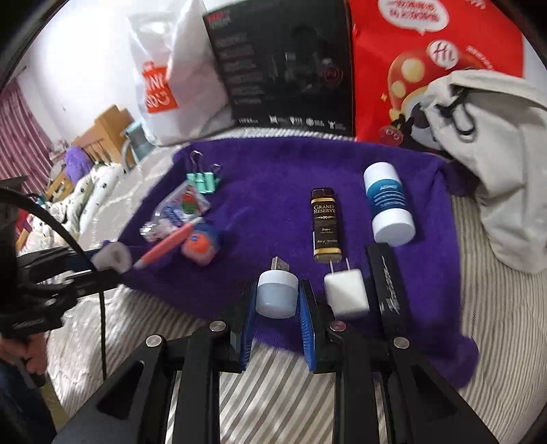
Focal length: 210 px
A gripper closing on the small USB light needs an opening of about 22 mm.
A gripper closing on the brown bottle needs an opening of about 23 mm.
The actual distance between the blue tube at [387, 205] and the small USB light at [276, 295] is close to 113 mm.
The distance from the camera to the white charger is 127 mm.
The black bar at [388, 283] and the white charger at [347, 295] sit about 39 mm from each other.
